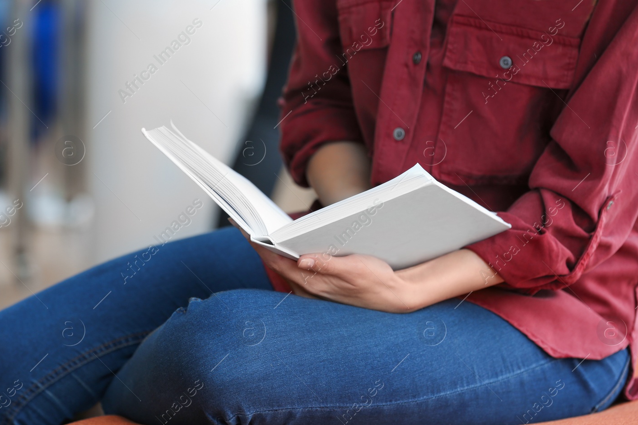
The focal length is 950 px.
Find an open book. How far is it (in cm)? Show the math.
Pixel: (342, 224)
Endpoints: (142, 131), (509, 227)
Size in the image = √((509 − 142)² + (227 − 131)²) = 379 px
Physical size ≈ 27.1 cm
Depth = focal length × physical size ÷ size in the image = 950 × 27.1 ÷ 379 = 67.9 cm
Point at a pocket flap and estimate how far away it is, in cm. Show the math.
Pixel: (511, 52)
Endpoints: (448, 40), (575, 63)
Size in the image = √((575 − 448)² + (63 − 40)²) = 129 px
Physical size ≈ 10.6 cm
Depth = focal length × physical size ÷ size in the image = 950 × 10.6 ÷ 129 = 78.1 cm
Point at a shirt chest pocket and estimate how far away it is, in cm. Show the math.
Pixel: (501, 95)
Endpoints: (474, 182), (523, 27)
Size in the image = √((523 − 474)² + (182 − 27)²) = 163 px
Physical size ≈ 13.4 cm
Depth = focal length × physical size ÷ size in the image = 950 × 13.4 ÷ 163 = 78.1 cm
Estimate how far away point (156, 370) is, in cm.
68.2
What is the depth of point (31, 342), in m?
0.773
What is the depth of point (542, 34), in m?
0.765
